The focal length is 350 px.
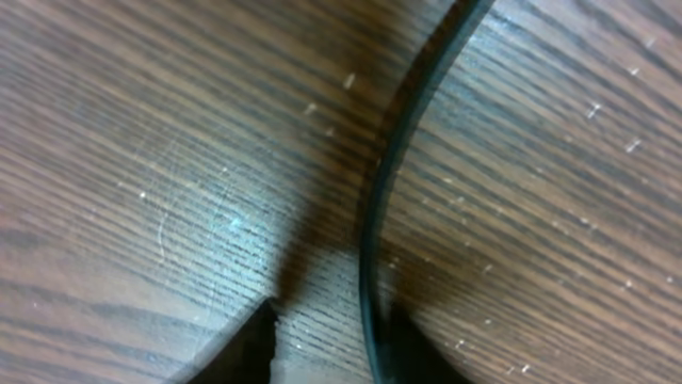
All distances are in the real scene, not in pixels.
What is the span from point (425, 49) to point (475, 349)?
0.086 meters

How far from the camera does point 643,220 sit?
8.3 cm

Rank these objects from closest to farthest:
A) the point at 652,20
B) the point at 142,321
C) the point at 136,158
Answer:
the point at 652,20 → the point at 136,158 → the point at 142,321

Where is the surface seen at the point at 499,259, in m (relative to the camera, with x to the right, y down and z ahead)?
(0.042, 0.018, 0.091)

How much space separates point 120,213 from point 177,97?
0.126 feet

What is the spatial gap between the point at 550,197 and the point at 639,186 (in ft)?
0.065

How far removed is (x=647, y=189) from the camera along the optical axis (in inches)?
3.16

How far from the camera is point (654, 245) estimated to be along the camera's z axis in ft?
0.280

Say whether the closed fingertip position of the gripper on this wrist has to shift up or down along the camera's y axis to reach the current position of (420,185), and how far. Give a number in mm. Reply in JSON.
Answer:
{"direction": "up", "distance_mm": 36}

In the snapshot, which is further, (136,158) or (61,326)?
(61,326)

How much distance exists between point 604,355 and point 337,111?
0.341 ft

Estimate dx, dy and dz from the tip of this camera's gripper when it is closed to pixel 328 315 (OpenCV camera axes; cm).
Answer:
(-0.3, 0.2, 0.7)

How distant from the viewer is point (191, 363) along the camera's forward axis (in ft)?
0.375

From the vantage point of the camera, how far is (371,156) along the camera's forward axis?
83 millimetres

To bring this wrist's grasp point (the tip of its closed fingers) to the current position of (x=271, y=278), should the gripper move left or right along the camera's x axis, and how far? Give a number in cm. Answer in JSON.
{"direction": "left", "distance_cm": 1.9}

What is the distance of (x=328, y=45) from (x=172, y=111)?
0.041 meters

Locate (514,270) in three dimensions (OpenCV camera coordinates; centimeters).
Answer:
(4.7, 2.1, 9.1)

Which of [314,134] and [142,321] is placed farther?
[142,321]

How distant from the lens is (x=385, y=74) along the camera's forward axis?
7.6 centimetres

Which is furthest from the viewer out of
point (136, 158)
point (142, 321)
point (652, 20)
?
point (142, 321)

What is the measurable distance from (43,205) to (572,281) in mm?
146

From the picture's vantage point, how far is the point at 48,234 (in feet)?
0.325

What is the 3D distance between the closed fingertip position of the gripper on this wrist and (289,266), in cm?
1.9

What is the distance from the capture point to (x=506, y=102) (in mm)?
76

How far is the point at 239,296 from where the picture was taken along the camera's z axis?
102 mm

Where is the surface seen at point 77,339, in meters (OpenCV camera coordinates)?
(-0.087, 0.050, 0.114)

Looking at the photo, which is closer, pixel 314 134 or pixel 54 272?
pixel 314 134
